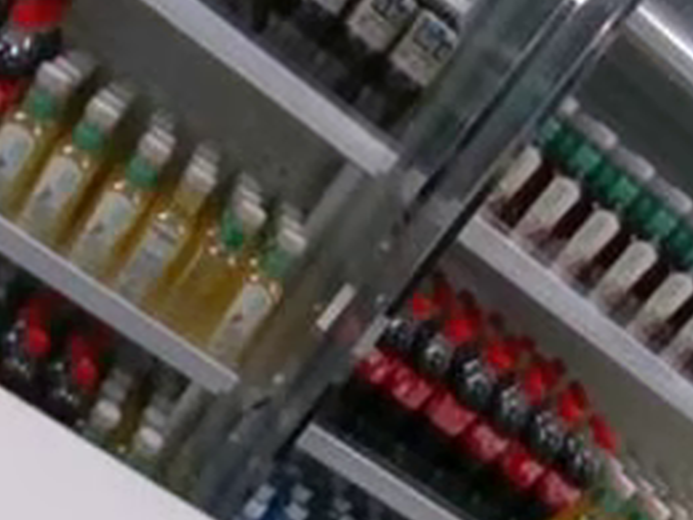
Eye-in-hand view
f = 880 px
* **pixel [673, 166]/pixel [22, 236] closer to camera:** pixel [22, 236]
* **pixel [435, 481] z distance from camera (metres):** 1.28
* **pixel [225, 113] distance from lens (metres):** 1.40
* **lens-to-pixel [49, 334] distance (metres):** 1.17
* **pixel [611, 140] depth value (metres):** 1.24
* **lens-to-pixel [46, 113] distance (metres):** 1.07
